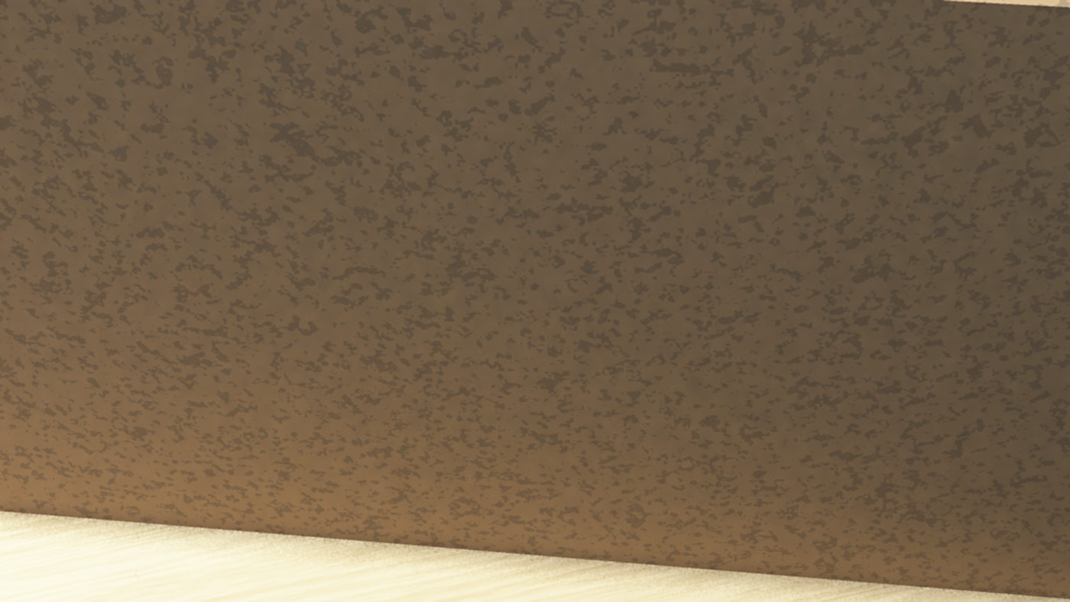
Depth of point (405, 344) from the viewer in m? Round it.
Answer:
0.27
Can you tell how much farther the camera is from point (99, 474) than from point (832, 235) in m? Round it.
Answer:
0.08
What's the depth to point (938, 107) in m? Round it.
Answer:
0.21
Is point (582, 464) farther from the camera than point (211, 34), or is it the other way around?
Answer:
point (582, 464)
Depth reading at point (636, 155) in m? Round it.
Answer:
0.23
